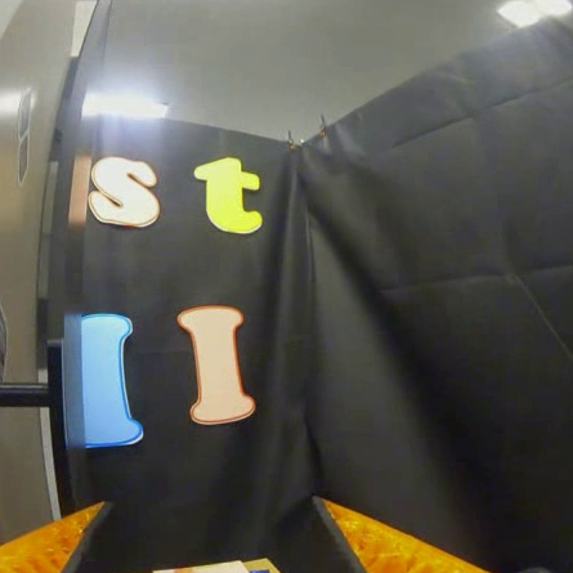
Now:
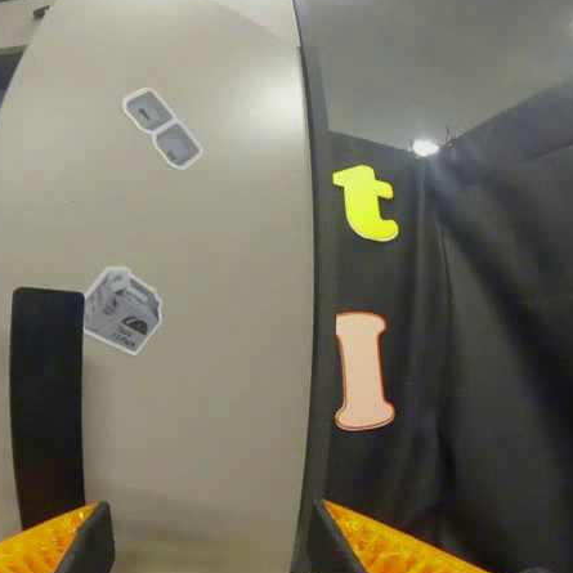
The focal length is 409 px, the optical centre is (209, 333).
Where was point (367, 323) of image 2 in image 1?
[221, 317]
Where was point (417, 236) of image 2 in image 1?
[285, 226]
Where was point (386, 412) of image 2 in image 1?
[246, 406]
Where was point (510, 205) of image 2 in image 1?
[376, 192]
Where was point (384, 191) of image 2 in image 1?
[250, 182]
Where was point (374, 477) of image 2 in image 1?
[243, 471]
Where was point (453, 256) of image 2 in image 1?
[320, 246]
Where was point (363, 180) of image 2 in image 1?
[229, 173]
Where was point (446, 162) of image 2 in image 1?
[317, 151]
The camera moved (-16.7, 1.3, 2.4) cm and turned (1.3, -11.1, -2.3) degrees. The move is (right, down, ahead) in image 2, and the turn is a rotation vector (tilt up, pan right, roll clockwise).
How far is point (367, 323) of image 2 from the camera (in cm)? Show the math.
Same point in image 1: (221, 317)
Lens distortion: too large to triangulate
Depth ~ 96.0 cm
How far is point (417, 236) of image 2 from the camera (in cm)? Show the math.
Same point in image 1: (285, 226)
Lens distortion: too large to triangulate
Depth ~ 107.7 cm
